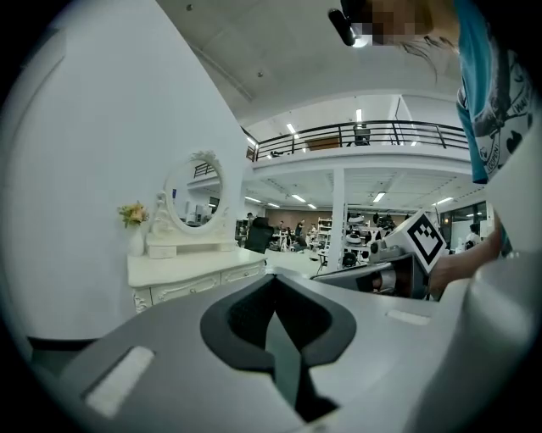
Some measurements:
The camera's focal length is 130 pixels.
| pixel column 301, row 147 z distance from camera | 3.13m. |
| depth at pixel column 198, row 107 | 0.82m. |
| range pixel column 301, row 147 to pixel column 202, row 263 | 3.46m. |
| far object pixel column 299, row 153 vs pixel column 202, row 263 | Pixel column 299, row 153. |
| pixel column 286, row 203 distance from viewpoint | 6.00m. |
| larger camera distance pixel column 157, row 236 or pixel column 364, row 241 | Pixel column 364, row 241. |
